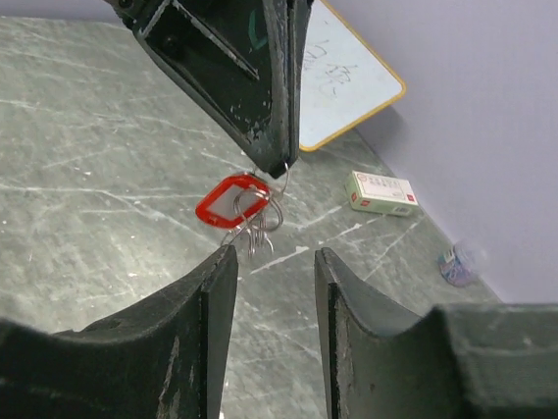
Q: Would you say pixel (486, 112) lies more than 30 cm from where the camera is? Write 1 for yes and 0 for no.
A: 1
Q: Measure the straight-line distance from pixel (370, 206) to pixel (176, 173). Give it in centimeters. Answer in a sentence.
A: As the crow flies, pixel (370, 206) to pixel (176, 173) is 30.0 cm.
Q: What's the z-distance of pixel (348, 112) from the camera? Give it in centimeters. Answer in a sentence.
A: The camera depth at pixel (348, 112) is 62.6 cm.
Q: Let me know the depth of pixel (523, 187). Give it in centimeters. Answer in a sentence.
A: The camera is separated from pixel (523, 187) by 57.6 cm.
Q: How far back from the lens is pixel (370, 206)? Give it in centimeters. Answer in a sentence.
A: The image puts pixel (370, 206) at a depth of 61.0 cm.
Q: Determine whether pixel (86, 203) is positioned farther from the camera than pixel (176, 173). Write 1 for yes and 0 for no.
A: 0
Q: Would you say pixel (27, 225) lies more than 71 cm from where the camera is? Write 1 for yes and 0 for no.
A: 0
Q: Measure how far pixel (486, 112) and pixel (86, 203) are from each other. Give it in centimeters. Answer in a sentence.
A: The distance from pixel (486, 112) to pixel (86, 203) is 58.3 cm.
